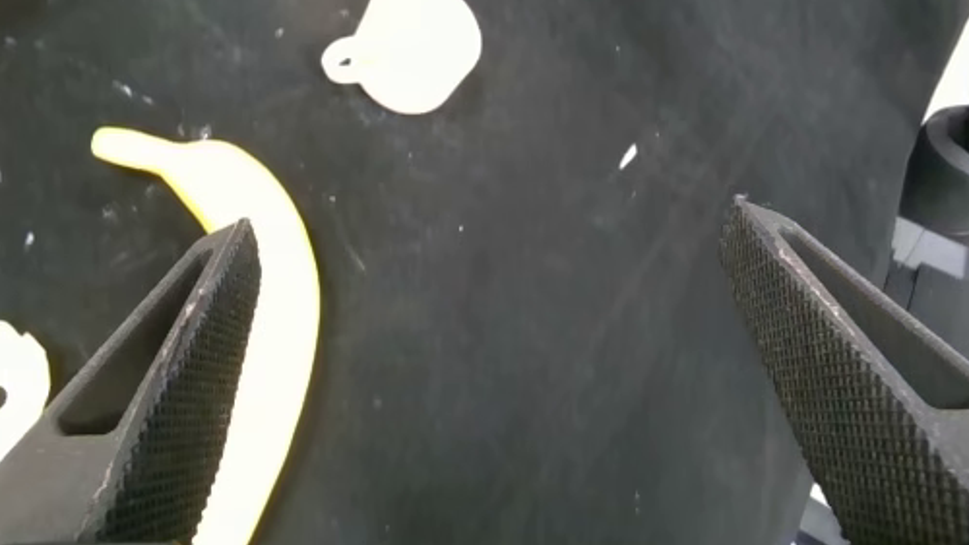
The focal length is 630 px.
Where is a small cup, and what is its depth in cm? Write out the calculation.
Position in the image: (409, 53)
Edges: (365, 12), (454, 87)
Apparent size = sqrt((454 - 365)^2 + (87 - 12)^2) = 116 px
Real size ≈ 5.3 cm
Distance = focal length * real size / apparent size = 630 * 5.3 / 116 = 28.8 cm
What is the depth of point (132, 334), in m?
0.087
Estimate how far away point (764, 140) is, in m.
0.420
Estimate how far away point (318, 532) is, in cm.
23.7
